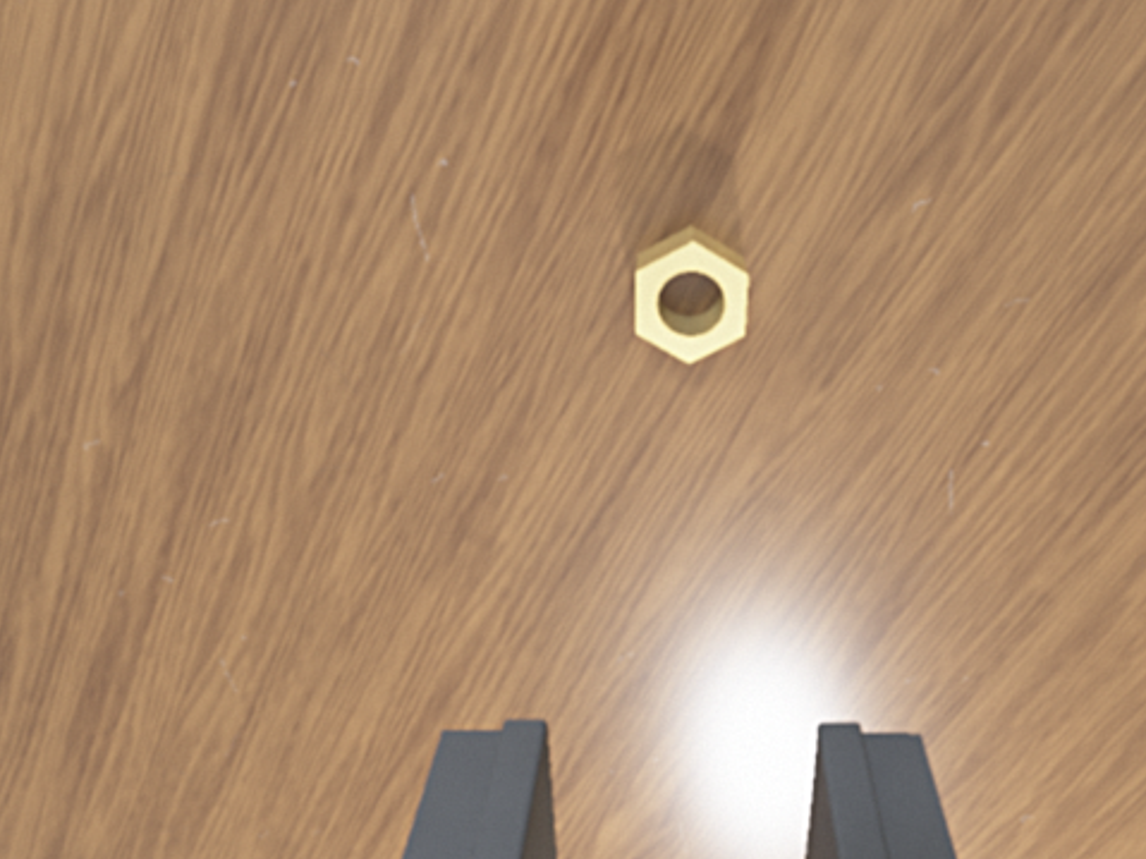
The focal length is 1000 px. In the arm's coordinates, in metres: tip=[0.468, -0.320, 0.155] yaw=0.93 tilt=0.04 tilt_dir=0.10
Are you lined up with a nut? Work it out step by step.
Nut: at (702, 326)
Where the gripper would land: (668, 260)
Gap right in the picture ~ 0.011 m
Gap up in the picture ~ -0.017 m
Picture right, in the arm's axes = (cos(yaw), sin(yaw)) = (cos(0.93), sin(0.93)) = (0.598, 0.802)
Picture up, in the arm's axes = (-sin(yaw), cos(yaw)) = (-0.802, 0.598)
Move = gap right * picture right + gap up * picture up = 0.011 * (0.598, 0.802) + (-0.017) * (-0.802, 0.598) = (0.020, -0.001) m
New position = tip + move = (0.468, -0.320) + (0.020, -0.001) = (0.488, -0.321) m
Distance to move = sqrt(0.020**2 + (-0.001)**2) = 0.02002 m
Lined up (within 0.02 m)? 0.02002 >= 0.02, so no
